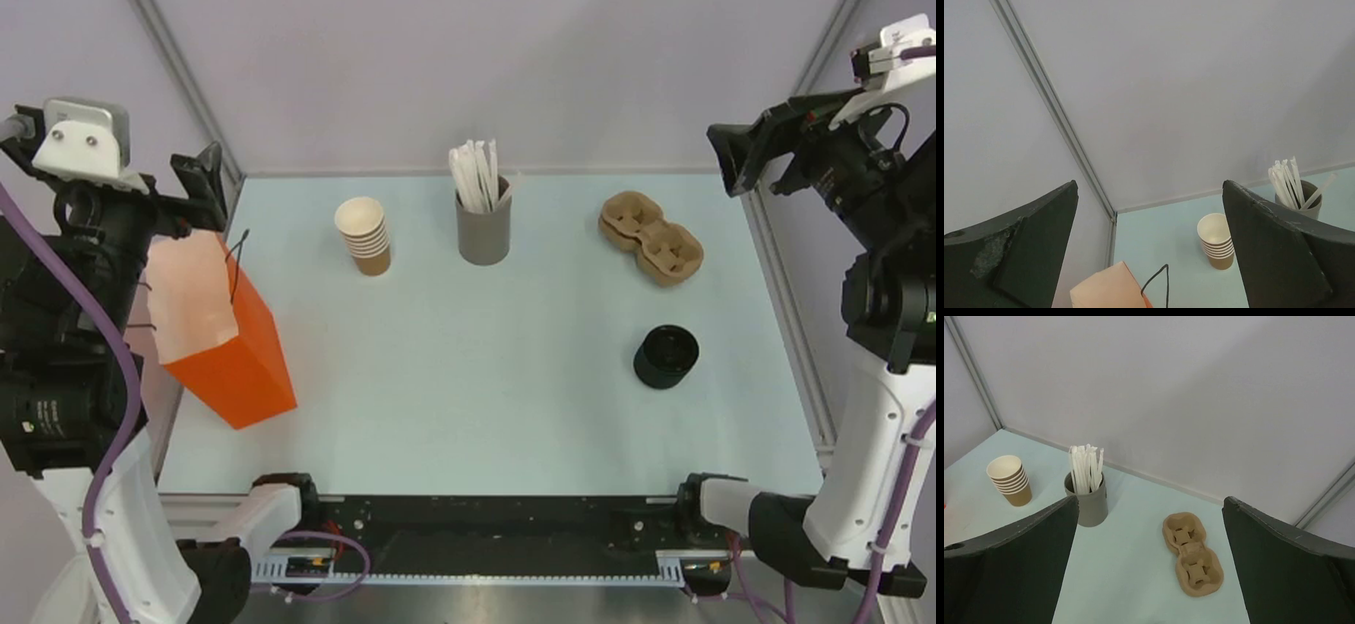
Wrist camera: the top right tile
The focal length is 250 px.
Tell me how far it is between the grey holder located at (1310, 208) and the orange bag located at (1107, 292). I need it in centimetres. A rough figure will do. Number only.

50

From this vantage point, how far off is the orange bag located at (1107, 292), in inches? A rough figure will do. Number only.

20

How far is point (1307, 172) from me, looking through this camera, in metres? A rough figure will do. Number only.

0.87

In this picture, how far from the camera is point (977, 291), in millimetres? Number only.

67

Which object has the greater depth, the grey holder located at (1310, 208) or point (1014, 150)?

grey holder located at (1310, 208)

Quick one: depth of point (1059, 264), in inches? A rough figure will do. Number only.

5

